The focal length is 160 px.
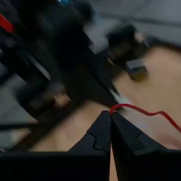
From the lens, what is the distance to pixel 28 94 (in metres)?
0.196

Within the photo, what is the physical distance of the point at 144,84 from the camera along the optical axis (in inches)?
20.91

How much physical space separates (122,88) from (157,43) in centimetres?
22.9

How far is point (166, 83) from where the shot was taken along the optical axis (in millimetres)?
486

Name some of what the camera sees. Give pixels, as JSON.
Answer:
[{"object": "red band", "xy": [127, 105]}]

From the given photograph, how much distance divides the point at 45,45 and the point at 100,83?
90mm

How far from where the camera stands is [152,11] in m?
2.388

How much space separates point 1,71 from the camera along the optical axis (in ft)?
2.809

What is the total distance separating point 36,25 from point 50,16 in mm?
45

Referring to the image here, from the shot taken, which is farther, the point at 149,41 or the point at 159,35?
the point at 159,35

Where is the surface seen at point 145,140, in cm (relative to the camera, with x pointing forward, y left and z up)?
(6.6, -2.2, -2.0)

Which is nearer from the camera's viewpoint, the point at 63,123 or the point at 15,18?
the point at 15,18

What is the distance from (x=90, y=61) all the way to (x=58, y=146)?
0.423 meters

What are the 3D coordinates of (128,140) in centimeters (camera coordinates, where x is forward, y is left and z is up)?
(6.6, -1.5, -2.1)

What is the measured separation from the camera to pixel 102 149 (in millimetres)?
60

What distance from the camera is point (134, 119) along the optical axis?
46.1 centimetres

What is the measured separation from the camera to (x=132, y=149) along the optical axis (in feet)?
0.198

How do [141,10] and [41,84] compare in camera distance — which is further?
[141,10]
